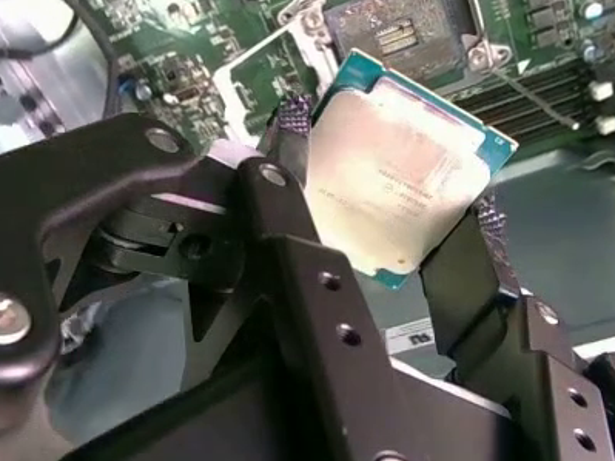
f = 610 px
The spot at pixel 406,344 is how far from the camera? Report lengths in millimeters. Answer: 265
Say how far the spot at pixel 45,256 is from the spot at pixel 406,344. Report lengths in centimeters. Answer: 20.6
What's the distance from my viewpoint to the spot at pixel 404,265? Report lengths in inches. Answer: 6.2
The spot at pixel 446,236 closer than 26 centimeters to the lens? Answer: yes
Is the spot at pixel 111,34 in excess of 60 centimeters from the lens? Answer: no
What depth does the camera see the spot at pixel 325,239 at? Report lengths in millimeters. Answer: 155
